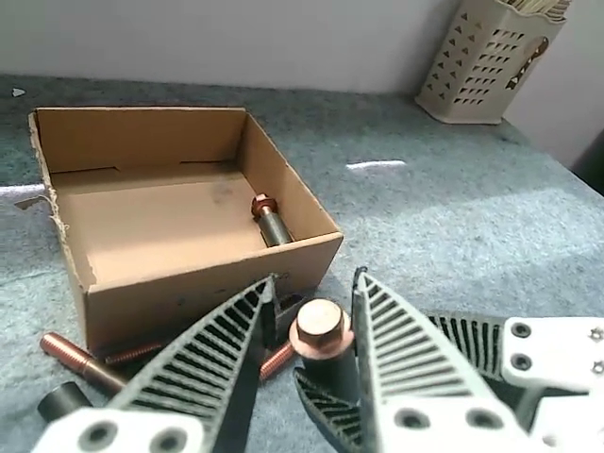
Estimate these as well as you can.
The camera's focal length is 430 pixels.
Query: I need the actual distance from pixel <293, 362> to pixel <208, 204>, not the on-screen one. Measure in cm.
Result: Approx. 14.1 cm
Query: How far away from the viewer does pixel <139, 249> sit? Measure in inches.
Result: Approx. 10.9 in
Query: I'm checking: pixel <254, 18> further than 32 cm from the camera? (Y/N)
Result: Y
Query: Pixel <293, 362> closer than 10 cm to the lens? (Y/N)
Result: N
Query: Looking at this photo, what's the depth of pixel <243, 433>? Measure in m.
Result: Approx. 0.095 m
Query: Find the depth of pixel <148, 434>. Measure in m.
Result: Approx. 0.072 m
